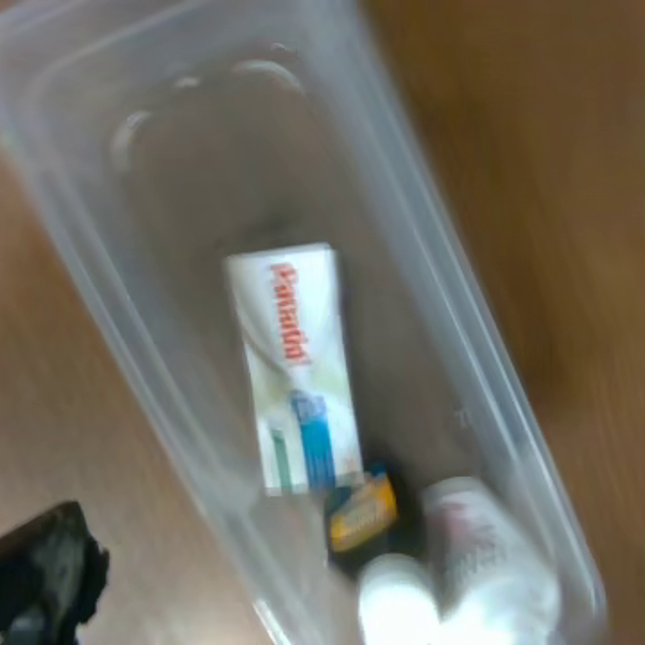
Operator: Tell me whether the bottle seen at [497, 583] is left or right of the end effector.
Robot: Should be right.
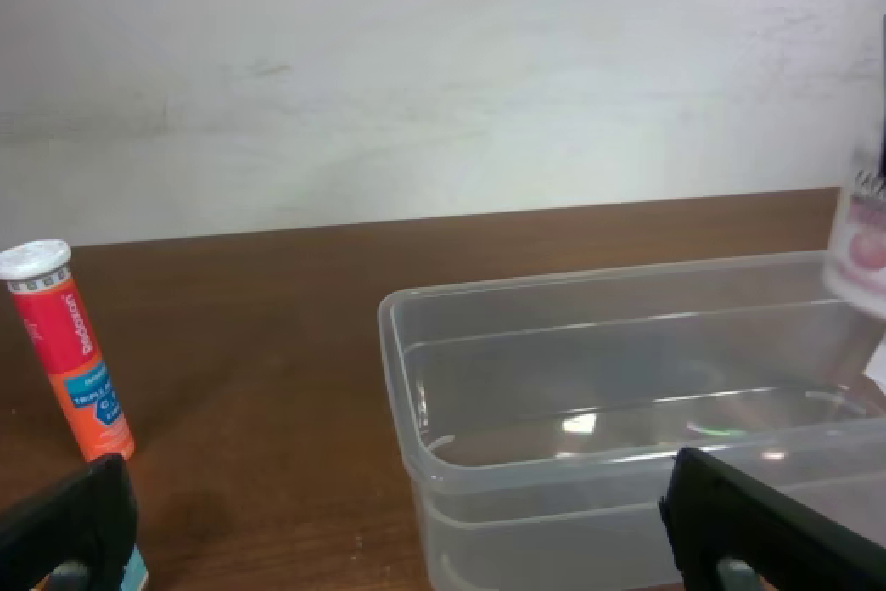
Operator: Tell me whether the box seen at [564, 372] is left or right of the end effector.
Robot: Should be right.
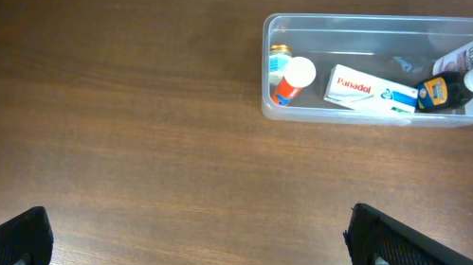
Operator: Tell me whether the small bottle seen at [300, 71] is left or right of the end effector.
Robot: Should be right.
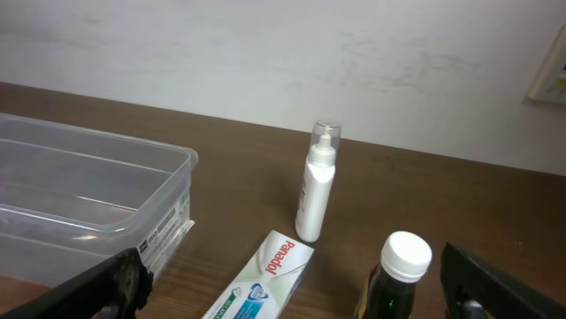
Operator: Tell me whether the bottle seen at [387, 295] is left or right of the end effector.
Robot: Should be right.
